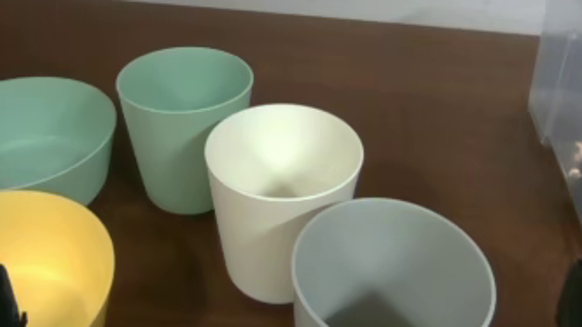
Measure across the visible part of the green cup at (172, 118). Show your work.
Actual size ≈ 9.6 cm
Endpoints: (147, 192), (198, 47)
Apparent size = sqrt((198 - 147)^2 + (192 - 47)^2) = 154 px
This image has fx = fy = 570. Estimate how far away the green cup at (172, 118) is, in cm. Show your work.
Depth = focal length * actual size / apparent size = 570 * 9.6 / 154 = 35.5 cm
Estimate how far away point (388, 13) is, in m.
0.616
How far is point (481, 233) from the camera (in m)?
0.351
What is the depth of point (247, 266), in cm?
28.1
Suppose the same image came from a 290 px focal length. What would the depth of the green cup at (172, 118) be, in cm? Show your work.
Depth = focal length * actual size / apparent size = 290 * 9.6 / 154 = 18.1 cm
